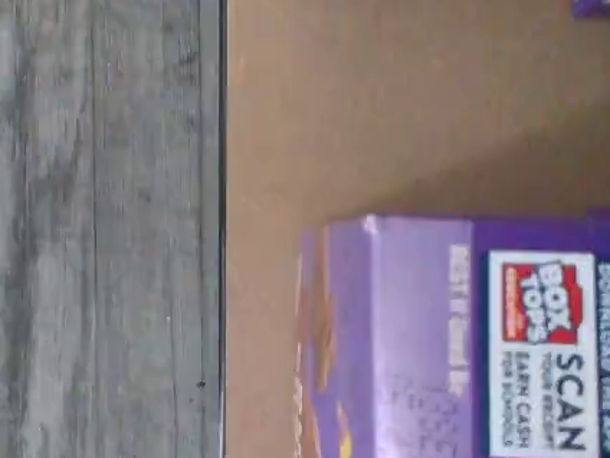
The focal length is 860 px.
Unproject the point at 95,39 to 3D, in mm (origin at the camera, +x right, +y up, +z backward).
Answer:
(-92, 83, -379)

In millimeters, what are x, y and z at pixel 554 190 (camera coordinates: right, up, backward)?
(90, 14, -319)

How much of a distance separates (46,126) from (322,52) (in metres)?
0.14

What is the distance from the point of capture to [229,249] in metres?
0.32

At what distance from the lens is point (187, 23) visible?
380 millimetres

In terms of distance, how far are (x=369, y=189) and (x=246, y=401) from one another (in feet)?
0.29

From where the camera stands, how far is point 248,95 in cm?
31.4

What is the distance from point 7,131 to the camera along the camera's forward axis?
37.8cm

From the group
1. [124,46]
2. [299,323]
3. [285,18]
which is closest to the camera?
[299,323]

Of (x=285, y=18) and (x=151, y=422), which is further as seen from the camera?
(x=151, y=422)

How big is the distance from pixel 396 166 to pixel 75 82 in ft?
0.50

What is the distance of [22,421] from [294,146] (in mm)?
181

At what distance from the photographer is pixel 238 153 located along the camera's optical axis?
31.4 centimetres

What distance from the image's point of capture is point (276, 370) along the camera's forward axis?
31.7 cm

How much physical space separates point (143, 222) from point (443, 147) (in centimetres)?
14.1

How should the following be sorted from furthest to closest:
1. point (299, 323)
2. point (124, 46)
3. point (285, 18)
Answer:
point (124, 46)
point (285, 18)
point (299, 323)

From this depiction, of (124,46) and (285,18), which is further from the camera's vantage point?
(124,46)

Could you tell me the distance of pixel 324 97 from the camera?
0.32 m

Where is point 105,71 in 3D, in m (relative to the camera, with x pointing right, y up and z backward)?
(-0.088, 0.069, -0.379)

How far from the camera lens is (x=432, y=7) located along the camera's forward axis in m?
0.32

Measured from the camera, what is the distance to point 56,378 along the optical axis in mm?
382

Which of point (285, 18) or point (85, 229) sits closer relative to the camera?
point (285, 18)

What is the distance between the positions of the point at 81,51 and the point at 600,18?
0.21m
